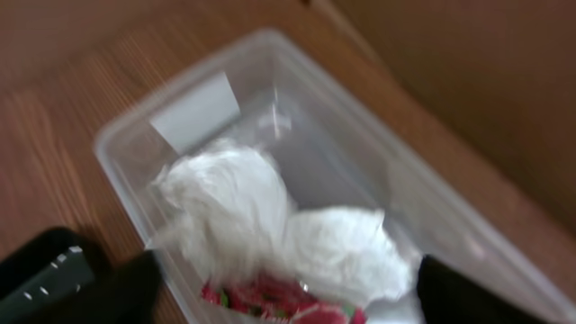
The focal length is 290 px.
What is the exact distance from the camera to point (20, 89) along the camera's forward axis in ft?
1.318

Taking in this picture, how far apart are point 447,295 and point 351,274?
208mm

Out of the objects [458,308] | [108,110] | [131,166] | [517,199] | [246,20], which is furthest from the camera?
[246,20]

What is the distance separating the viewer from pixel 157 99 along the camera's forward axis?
0.256 meters

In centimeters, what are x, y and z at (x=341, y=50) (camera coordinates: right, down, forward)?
(7.2, -15.3, 40.0)

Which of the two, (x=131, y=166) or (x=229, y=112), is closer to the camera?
(x=131, y=166)

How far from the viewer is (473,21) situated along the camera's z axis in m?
0.240

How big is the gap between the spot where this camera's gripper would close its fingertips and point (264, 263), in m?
0.159

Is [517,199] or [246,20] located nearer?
[517,199]

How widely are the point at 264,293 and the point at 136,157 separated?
0.172 m

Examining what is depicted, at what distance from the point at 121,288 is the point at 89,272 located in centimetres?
28.7

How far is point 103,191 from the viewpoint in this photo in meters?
0.334

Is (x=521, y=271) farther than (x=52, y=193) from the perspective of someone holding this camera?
No

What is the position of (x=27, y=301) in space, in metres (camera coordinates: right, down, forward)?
(-0.259, 0.138, 0.287)

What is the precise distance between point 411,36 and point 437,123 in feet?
0.352

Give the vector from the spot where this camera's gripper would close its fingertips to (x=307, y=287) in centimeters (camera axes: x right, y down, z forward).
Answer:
(1.7, 7.5, 15.9)

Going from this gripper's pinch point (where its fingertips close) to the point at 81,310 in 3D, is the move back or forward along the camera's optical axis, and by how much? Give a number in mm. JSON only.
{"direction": "back", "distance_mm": 36}

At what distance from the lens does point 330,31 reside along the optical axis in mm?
415

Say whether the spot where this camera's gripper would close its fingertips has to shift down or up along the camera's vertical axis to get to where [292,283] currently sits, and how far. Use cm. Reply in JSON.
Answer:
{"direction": "down", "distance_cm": 6.7}

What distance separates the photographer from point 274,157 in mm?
336

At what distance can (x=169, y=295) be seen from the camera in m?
0.286

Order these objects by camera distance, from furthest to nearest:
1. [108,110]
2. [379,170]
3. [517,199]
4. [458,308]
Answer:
[108,110] > [517,199] > [379,170] > [458,308]

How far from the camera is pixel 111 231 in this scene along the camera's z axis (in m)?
0.314

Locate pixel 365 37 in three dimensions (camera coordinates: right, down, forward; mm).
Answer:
(97, -159, 369)

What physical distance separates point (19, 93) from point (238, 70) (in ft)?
1.129

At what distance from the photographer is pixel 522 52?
220 millimetres

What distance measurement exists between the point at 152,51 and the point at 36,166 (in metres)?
0.208
